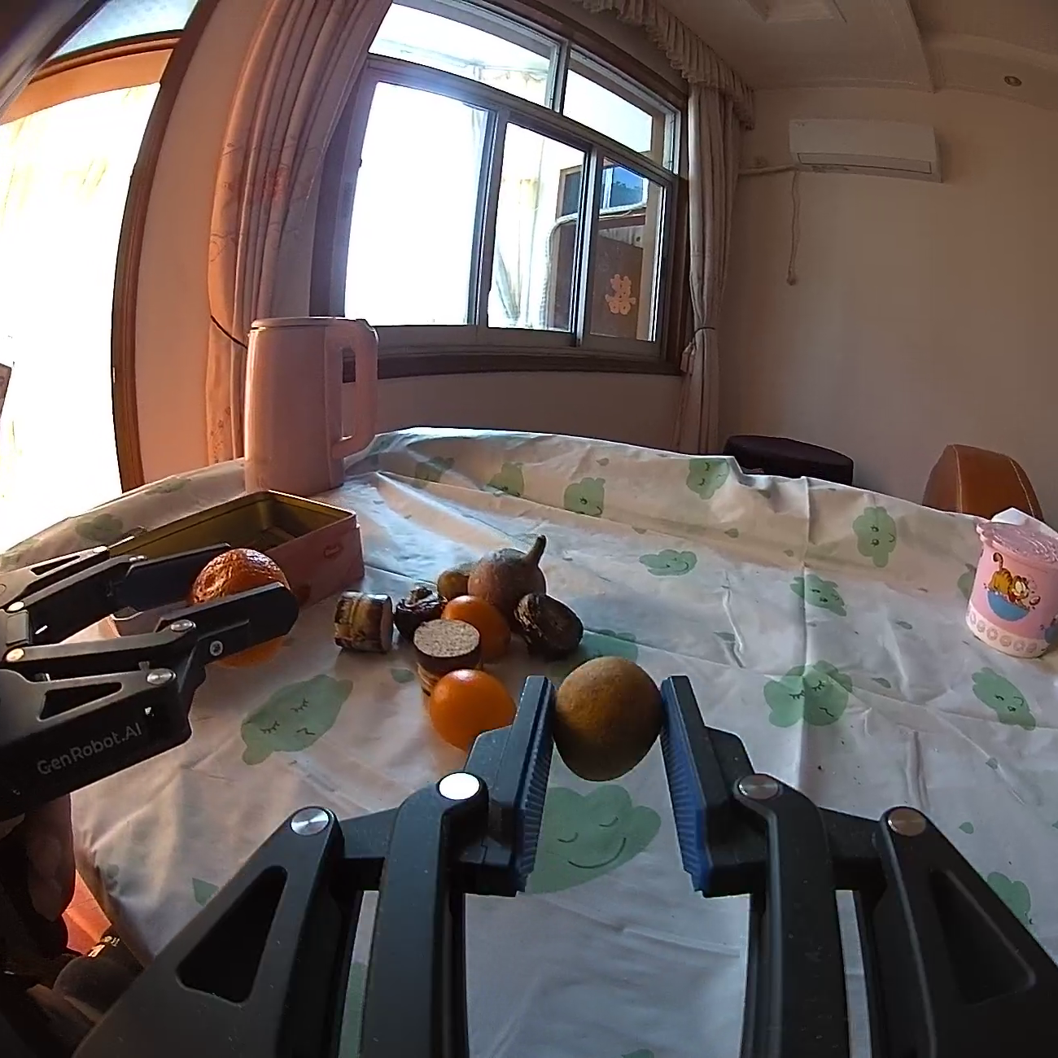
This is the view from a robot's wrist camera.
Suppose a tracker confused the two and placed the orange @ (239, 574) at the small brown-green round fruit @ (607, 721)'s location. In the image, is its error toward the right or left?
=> right
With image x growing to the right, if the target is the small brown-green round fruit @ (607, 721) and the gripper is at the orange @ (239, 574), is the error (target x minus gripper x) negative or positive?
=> positive
